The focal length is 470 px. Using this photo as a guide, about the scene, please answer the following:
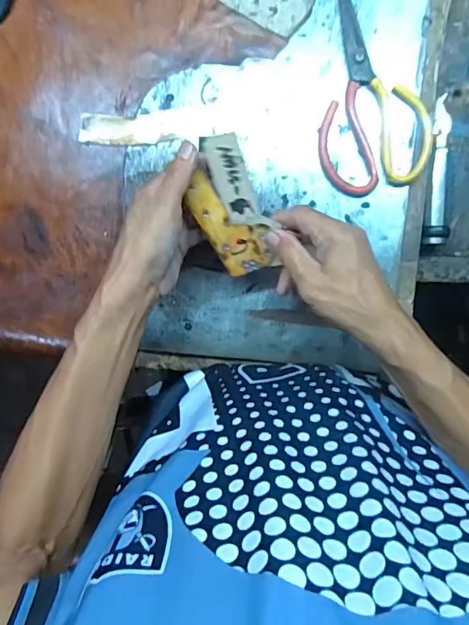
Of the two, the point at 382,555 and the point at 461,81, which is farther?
the point at 461,81

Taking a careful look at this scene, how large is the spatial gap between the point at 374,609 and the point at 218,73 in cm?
44.2

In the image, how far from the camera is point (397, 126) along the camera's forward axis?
1.460ft

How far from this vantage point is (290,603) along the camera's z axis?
0.693 feet

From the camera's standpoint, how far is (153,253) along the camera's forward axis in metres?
0.36

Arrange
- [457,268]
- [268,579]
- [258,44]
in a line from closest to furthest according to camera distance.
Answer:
[268,579]
[258,44]
[457,268]

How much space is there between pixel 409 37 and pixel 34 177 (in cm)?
38.6

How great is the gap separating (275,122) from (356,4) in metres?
0.13

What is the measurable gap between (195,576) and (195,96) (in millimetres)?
409

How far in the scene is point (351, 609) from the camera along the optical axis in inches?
8.42

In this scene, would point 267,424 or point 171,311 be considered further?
point 171,311

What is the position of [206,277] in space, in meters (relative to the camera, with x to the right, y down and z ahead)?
(-0.029, -0.036, 0.477)

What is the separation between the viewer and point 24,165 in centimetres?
47.1

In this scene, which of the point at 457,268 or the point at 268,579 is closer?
the point at 268,579

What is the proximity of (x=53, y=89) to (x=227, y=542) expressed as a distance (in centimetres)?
43.5

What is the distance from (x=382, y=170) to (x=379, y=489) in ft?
0.98

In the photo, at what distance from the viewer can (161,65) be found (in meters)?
0.45

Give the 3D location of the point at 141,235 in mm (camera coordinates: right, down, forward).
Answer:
(-73, -60, 363)

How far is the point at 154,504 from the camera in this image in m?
0.30

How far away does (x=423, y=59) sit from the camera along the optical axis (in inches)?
17.23

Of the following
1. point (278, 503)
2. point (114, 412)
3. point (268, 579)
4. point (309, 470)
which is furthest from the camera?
point (114, 412)

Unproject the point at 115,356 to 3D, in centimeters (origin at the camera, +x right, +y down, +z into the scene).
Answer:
(-9.6, 3.6, 37.7)

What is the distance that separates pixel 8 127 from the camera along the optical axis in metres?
0.47
